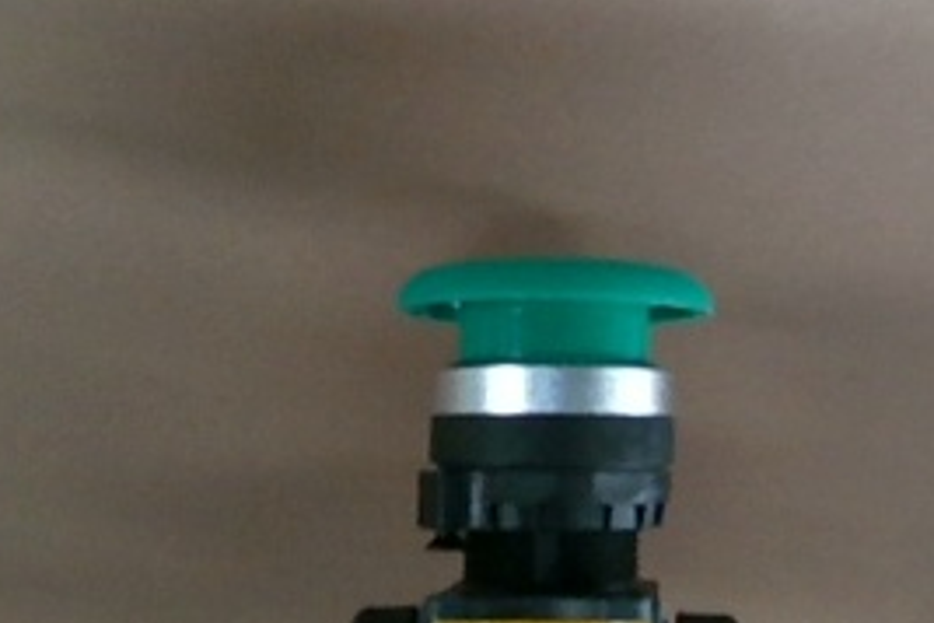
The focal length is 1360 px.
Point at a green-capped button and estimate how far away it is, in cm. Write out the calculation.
Position in the image: (519, 306)
Edges: (407, 311), (711, 311)
Size in pixels = 711 − 407 = 304 px
Physical size ≈ 3.7 cm
Distance from the camera = focal length × physical size ÷ size in pixels = 1360 × 3.7 ÷ 304 = 16.6 cm
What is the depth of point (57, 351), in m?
0.23
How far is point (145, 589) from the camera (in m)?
0.24
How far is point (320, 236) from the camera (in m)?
0.22
